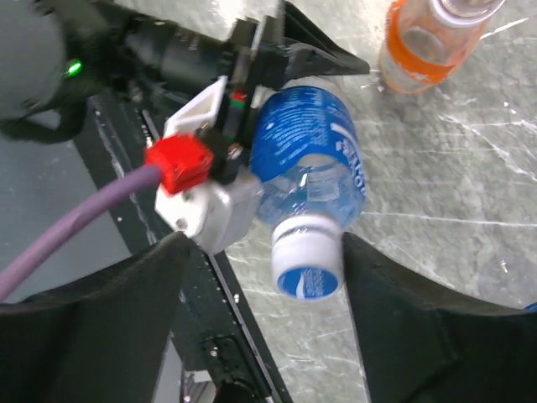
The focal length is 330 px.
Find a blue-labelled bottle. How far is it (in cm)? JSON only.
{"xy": [306, 163], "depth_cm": 15.2}
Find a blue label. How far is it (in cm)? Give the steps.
Pixel: (303, 283)
Edges: (278, 282), (337, 282)
Span in pixels = 337 - 278 = 59 px
Real span: about 2.4 cm
Depth = focal length * real span / span in pixels = 330 * 2.4 / 59 = 13.4 cm
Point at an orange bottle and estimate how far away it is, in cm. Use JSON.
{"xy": [431, 34], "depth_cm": 15.8}
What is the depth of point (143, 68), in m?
0.18
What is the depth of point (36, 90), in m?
0.13
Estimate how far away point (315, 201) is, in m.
0.15
